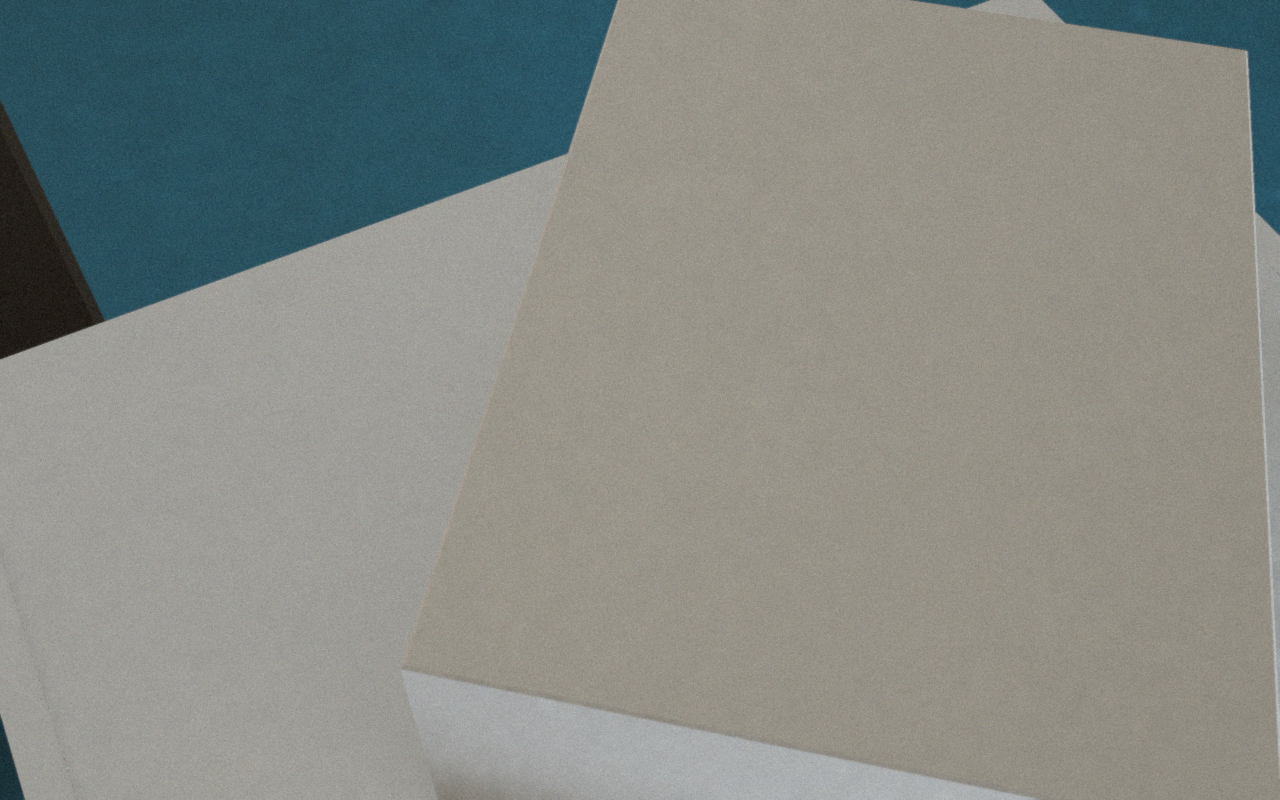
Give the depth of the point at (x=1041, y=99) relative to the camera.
37.4 cm
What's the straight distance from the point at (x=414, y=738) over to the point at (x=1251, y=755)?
19.2 cm
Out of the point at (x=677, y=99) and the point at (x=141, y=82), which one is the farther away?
The point at (x=141, y=82)
